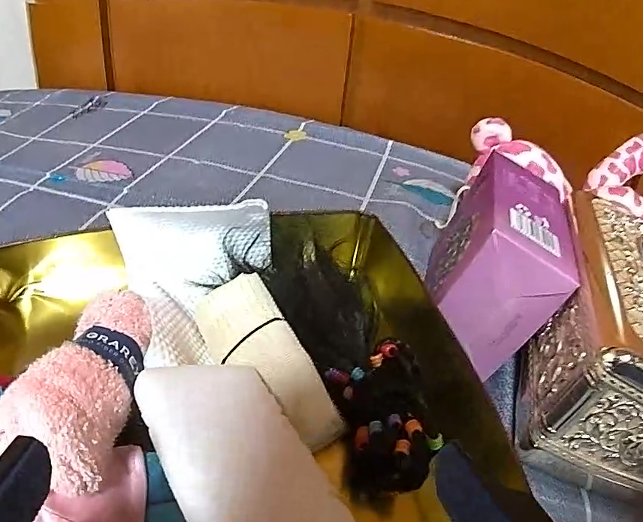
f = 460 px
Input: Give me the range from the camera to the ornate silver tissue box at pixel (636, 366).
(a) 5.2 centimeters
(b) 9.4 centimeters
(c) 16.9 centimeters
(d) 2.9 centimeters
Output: (c)
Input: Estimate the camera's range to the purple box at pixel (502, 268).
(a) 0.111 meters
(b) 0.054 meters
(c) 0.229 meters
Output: (c)
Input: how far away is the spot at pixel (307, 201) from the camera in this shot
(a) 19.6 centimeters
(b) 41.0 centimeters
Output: (b)
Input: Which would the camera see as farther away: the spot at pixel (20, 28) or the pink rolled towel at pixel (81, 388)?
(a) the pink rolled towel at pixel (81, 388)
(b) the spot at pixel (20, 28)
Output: (b)
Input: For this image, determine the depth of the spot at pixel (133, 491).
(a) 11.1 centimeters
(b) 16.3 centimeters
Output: (b)
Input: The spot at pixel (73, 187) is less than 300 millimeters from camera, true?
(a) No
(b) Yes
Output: (a)
